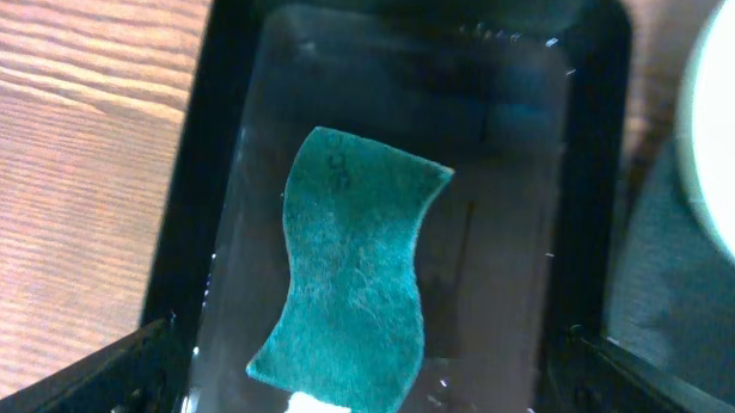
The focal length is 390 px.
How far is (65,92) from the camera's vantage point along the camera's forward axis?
0.213 meters

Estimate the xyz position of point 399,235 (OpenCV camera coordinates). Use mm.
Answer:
(14, 13, 173)

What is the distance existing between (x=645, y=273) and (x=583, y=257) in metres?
0.041

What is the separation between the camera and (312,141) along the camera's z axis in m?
0.175

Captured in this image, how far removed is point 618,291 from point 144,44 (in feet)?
0.926

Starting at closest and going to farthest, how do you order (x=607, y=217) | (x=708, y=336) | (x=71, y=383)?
1. (x=71, y=383)
2. (x=607, y=217)
3. (x=708, y=336)

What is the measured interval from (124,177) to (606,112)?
24.3 cm

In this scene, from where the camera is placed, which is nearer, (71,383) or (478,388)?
(71,383)

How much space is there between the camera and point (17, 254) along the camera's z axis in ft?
0.667

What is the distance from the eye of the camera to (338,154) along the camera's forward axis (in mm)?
171

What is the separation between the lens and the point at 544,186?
199 millimetres

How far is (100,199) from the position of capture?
20.5cm

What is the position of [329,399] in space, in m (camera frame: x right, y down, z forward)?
(-0.016, 0.082, 0.166)

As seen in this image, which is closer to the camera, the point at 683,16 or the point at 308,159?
the point at 308,159

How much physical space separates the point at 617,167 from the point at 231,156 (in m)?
0.182

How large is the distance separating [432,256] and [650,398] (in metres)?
0.132

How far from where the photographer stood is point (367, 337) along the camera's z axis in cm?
16.9

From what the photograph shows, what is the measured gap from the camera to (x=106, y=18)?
21.8 cm

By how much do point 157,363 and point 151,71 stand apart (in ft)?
0.600

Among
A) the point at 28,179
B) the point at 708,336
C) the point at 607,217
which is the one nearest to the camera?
the point at 607,217

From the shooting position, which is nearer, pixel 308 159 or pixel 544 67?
pixel 308 159

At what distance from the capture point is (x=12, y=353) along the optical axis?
19.7 centimetres

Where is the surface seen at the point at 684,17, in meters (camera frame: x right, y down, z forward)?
(0.172, -0.103, 0.209)
